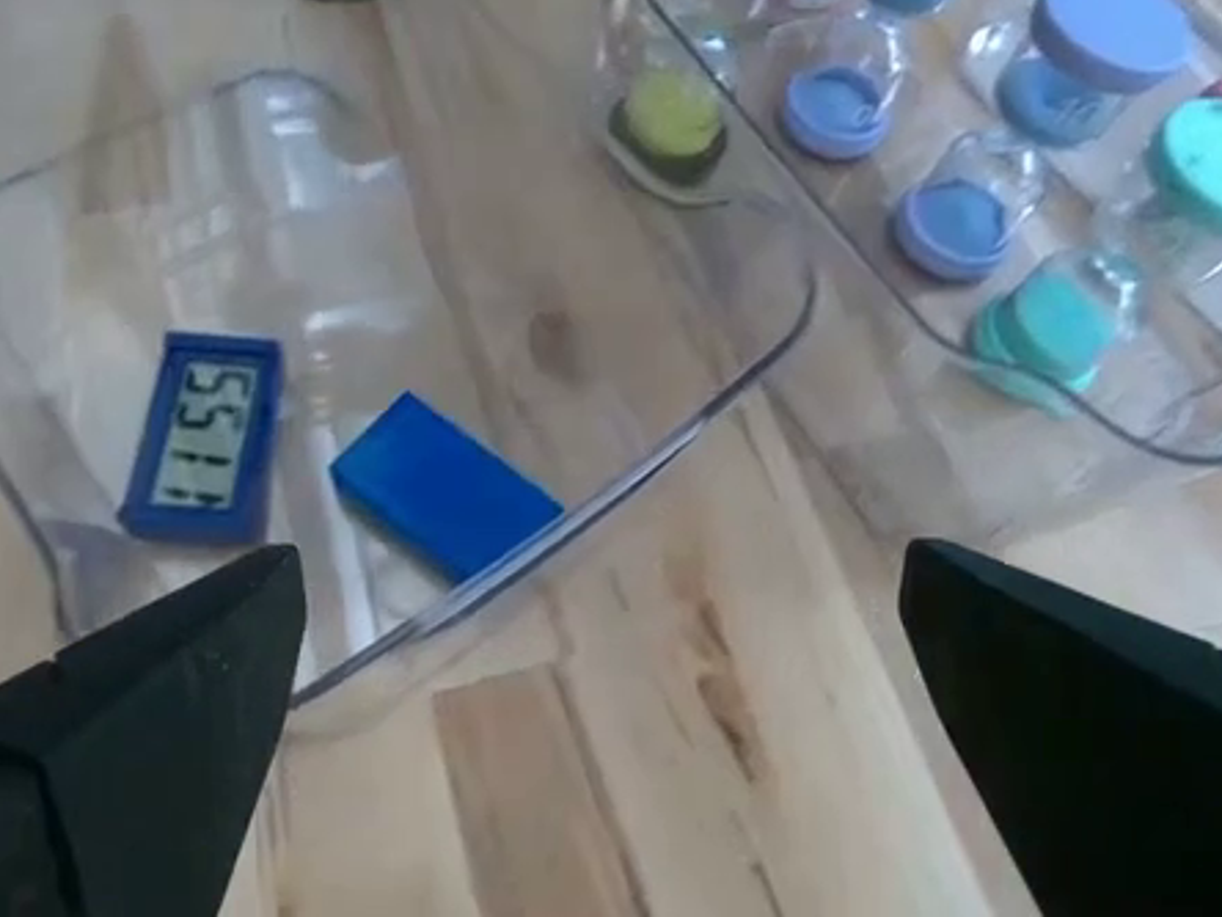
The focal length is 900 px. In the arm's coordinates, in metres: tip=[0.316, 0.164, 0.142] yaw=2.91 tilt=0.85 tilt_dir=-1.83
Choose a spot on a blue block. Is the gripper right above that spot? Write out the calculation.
Blue block: at (430, 486)
Where the gripper would land: (562, 752)
Gap right in the image ≈ -0.038 m
Gap up in the image ≈ 0.069 m
Image right, in the arm's axes = (cos(yaw), sin(yaw)) = (cos(2.91), sin(2.91)) = (-0.973, 0.230)
Image up, in the arm's axes = (-sin(yaw), cos(yaw)) = (-0.230, -0.973)
Move = gap right · image right + gap up · image up = -0.038 · (-0.973, 0.230) + 0.069 · (-0.230, -0.973) = (0.021, -0.076) m
Target = tip + move = (0.316, 0.164) + (0.021, -0.076) = (0.337, 0.088) m
Distance to move = √(0.021² + (-0.076)²) = 0.079 m
Lined up (within 0.02 m)? 0.079 ≥ 0.02, so no
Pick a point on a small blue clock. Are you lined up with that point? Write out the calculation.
Small blue clock: at (199, 486)
Where the gripper would land: (562, 752)
Gap right in the image ≈ -0.103 m
Gap up in the image ≈ 0.066 m
Image right, in the arm's axes = (cos(yaw), sin(yaw)) = (cos(2.91), sin(2.91)) = (-0.973, 0.230)
Image up, in the arm's axes = (-sin(yaw), cos(yaw)) = (-0.230, -0.973)
Move = gap right · image right + gap up · image up = -0.103 · (-0.973, 0.230) + 0.066 · (-0.230, -0.973) = (0.085, -0.088) m
Target = tip + move = (0.316, 0.164) + (0.085, -0.088) = (0.401, 0.076) m
Distance to move = √(0.085² + (-0.088)²) = 0.122 m
Lined up (within 0.02 m)? 0.122 ≥ 0.02, so no
